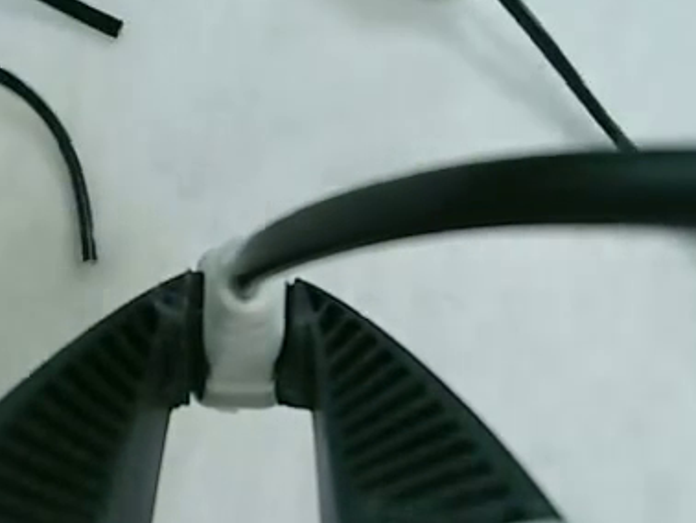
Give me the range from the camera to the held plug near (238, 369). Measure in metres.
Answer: 0.124
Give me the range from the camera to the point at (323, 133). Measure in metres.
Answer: 0.208
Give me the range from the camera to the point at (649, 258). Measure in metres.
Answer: 0.208
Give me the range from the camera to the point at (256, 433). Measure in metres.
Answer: 0.186
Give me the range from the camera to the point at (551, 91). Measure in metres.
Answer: 0.219
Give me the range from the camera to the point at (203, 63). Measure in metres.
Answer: 0.210
